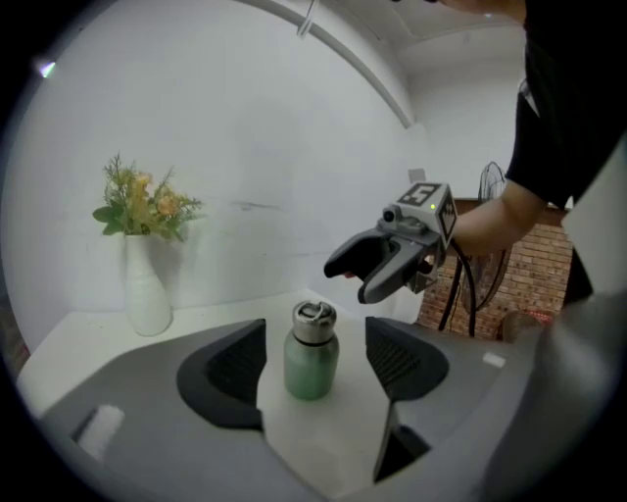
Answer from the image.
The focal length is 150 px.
how far between pixel (284, 203) and the cup @ (311, 353)
A rough figure will do. Reply in plain English. Pixel (284, 203) and the cup @ (311, 353) are 0.43 metres apart.
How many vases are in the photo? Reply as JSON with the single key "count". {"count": 1}
Which object has the greater depth, pixel (328, 212) or pixel (441, 282)? Reply in plain English. Ranking pixel (328, 212) and pixel (441, 282) by depth, the farther comes out as pixel (441, 282).
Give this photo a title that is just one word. Grippers
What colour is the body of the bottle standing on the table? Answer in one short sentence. The bottle's body is green.
Which is farther out, the cup @ (311, 353) or pixel (278, 243)? Reply in plain English. Depth comparison of the cup @ (311, 353) and pixel (278, 243): the farther is pixel (278, 243).
